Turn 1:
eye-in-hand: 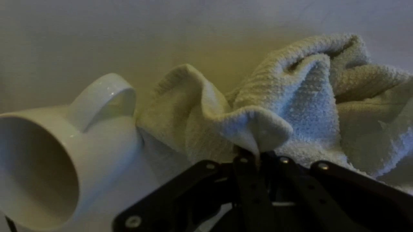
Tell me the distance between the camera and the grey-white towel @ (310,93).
0.154 m

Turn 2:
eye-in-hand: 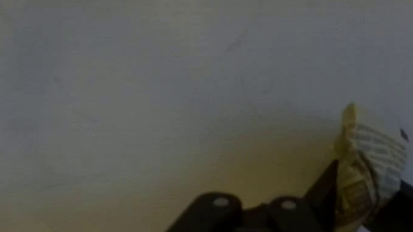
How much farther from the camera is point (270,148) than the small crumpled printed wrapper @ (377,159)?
0.032 m

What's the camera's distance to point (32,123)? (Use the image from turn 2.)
0.171 m

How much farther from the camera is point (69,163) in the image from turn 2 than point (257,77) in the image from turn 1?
0.024 m

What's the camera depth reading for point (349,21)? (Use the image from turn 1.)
0.181 m

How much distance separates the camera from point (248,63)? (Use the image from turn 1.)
0.205 m

